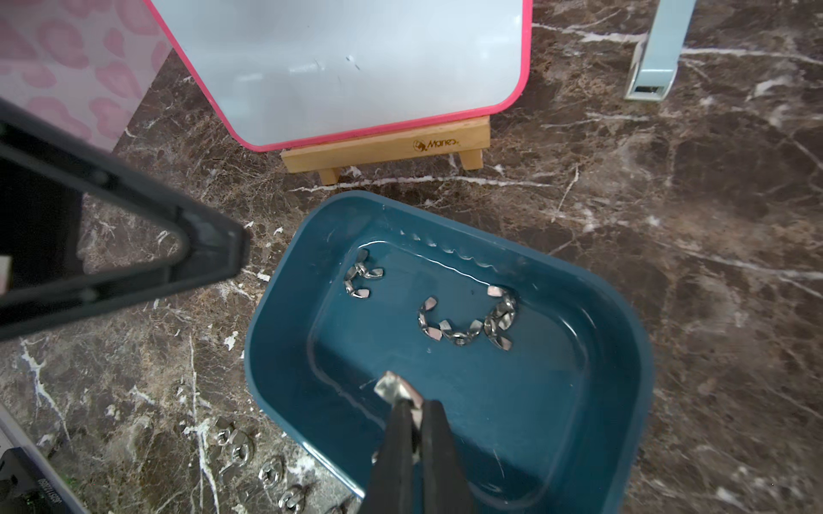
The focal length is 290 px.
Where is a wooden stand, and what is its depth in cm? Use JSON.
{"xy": [464, 136], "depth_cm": 22.5}
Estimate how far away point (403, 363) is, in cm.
24.3
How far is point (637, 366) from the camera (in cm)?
14.7
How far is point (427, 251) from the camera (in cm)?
26.0
